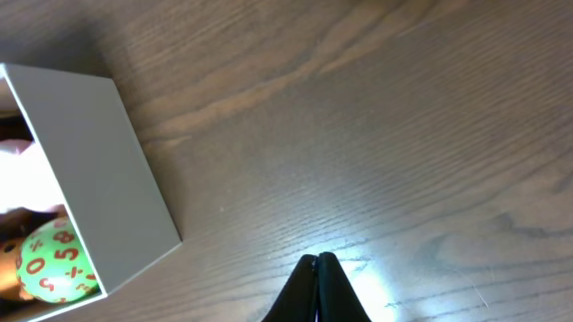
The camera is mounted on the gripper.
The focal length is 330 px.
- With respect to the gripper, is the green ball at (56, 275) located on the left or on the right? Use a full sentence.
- Relative to the gripper, the green ball at (56, 275) is on the left.
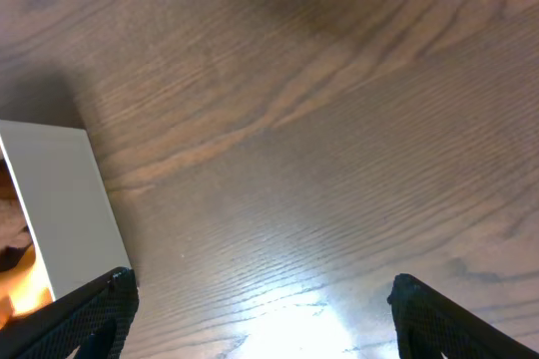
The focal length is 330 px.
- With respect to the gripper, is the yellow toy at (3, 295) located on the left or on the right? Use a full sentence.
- Relative to the gripper, the yellow toy at (3, 295) is on the left.
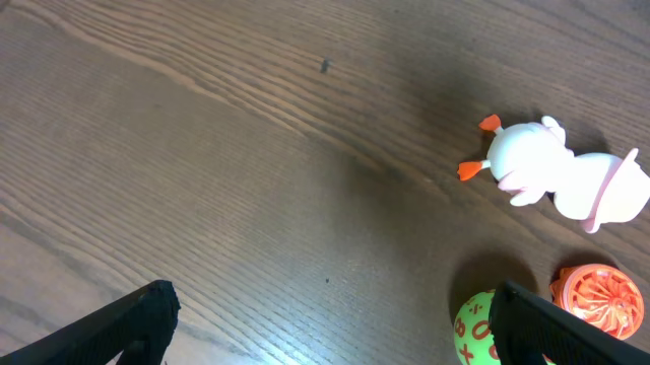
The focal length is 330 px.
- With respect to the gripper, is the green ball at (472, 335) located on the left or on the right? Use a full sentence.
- Relative to the gripper, the green ball at (472, 335) is on the right.
